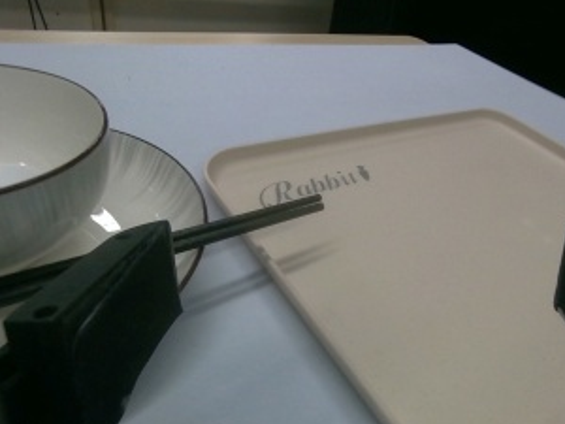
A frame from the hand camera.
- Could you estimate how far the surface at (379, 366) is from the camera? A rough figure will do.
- 19 centimetres
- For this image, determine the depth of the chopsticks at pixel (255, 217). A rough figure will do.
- 20 centimetres
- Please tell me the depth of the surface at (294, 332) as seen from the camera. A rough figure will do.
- 20 centimetres
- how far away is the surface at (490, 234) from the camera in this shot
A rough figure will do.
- 29 centimetres
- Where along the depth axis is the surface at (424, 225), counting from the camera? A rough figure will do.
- 28 centimetres
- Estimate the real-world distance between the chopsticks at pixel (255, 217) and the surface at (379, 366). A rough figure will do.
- 9 centimetres
